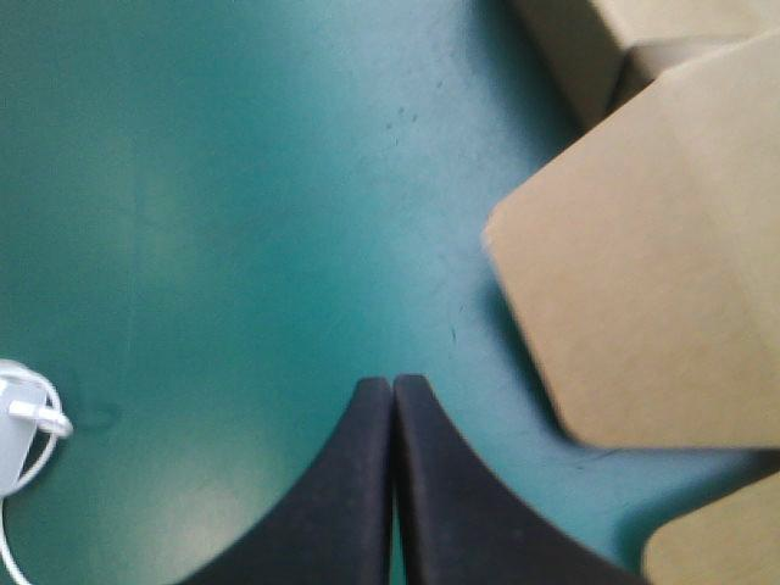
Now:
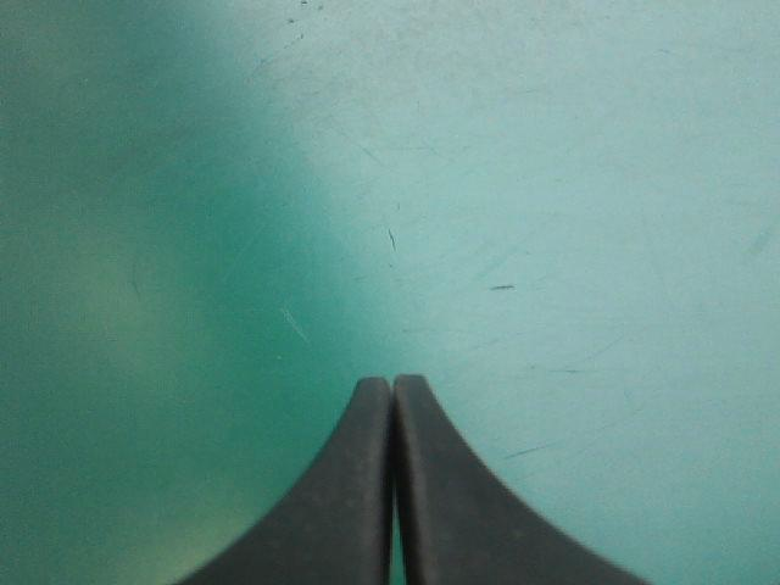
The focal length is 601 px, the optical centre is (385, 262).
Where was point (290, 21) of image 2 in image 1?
[388, 127]
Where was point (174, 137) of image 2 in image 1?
[288, 216]
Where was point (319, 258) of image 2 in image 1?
[394, 340]
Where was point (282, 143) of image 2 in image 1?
[372, 236]
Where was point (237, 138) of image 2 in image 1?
[337, 226]
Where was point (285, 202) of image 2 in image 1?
[371, 288]
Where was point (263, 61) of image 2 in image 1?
[364, 159]
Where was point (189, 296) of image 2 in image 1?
[292, 354]
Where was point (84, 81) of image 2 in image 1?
[216, 152]
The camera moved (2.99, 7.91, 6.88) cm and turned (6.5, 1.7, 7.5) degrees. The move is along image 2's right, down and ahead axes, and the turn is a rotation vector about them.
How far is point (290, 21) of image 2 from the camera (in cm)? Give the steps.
Match in image 1: (388, 127)
Lens distortion: small
Without the rotation = (388, 127) rotated by (-6.5, -1.7, -7.5) degrees = (357, 199)
Parallax in y = 199 - 21 = 178 px
Pixels from centre = 199 - 262 = -63 px
Depth = (focal length * move down - pixels from centre * move ahead) / parallax = (601 * 7.91 - (-63) * 6.88) / 178 = (4753.91 - (-433.44)) / 178 = 5187.35 / 178 = 29.1 cm
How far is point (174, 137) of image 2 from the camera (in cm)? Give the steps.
Match in image 1: (288, 216)
Lens distortion: small
Without the rotation = (288, 216) rotated by (-6.5, -1.7, -7.5) degrees = (269, 298)
Parallax in y = 298 - 137 = 161 px
Pixels from centre = 298 - 262 = 36 px
Depth = (focal length * move down - pixels from centre * move ahead) / parallax = (601 * 7.91 - 36 * 6.88) / 161 = (4753.91 - 247.68) / 161 = 4506.23 / 161 = 28.0 cm
